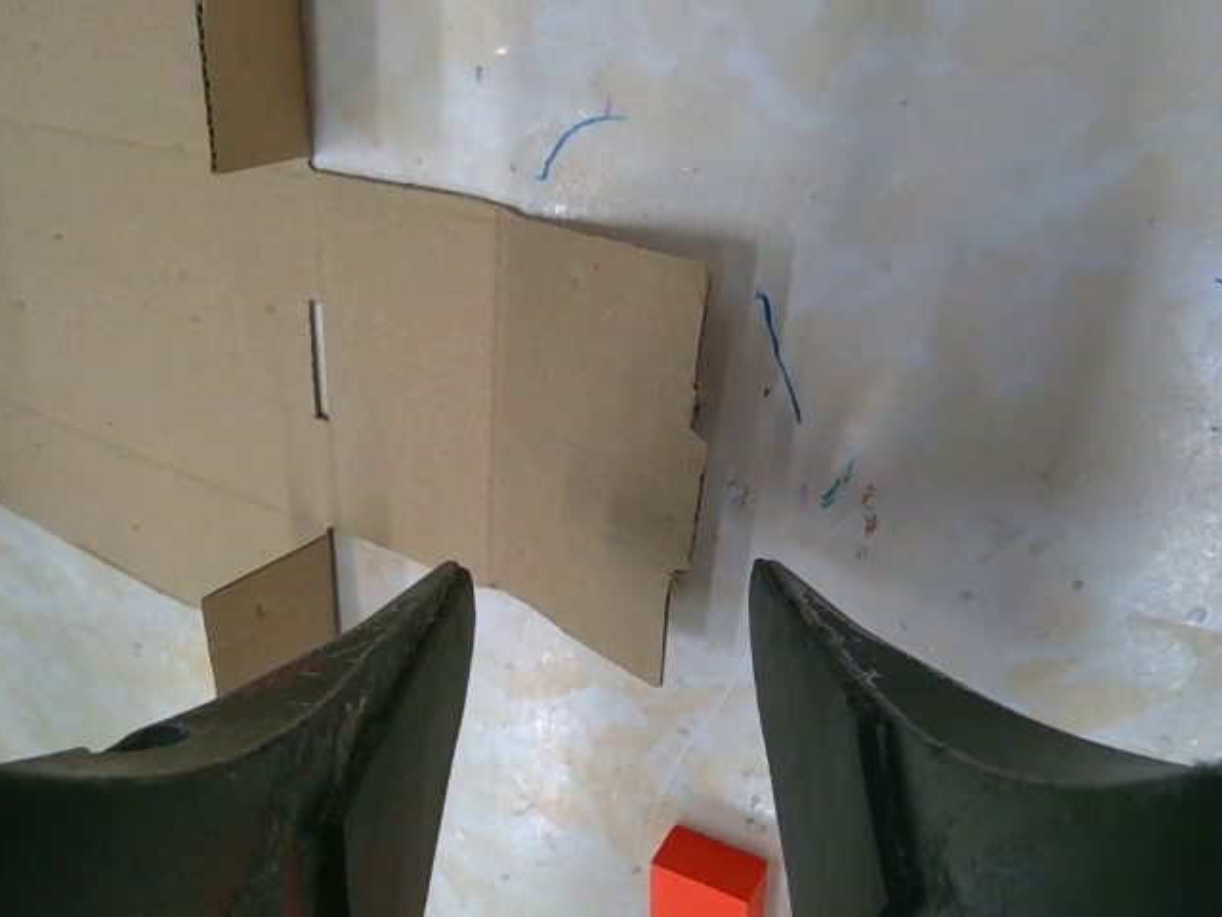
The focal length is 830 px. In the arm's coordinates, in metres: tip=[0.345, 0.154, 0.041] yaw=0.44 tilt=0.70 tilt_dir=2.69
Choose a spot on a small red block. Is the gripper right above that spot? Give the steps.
Small red block: at (707, 877)
Going straight down, the gripper lands at: (641, 551)
Offset right in the picture ≈ 0.015 m
Offset up in the picture ≈ -0.083 m
Picture right, in the arm's axes = (cos(yaw), sin(yaw)) = (cos(0.44), sin(0.44)) = (0.905, 0.426)
Picture up, in the arm's axes = (-sin(yaw), cos(yaw)) = (-0.426, 0.905)
Move = offset right * picture right + offset up * picture up = 0.015 * (0.905, 0.426) + (-0.083) * (-0.426, 0.905) = (0.049, -0.069) m
Target = tip + move = (0.345, 0.154) + (0.049, -0.069) = (0.394, 0.085) m
Length of the move = sqrt(0.049^2 + (-0.069)^2) = 0.085 m
Lined up (within 0.02 m)? 0.085 >= 0.02, so no
